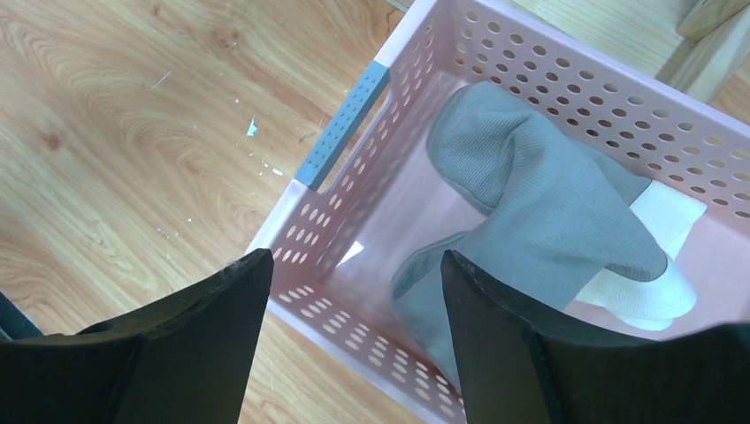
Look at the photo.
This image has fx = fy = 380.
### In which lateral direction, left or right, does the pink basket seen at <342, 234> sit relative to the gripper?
Left, I think.

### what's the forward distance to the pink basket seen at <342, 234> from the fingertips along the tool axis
Something like 8.6 centimetres.

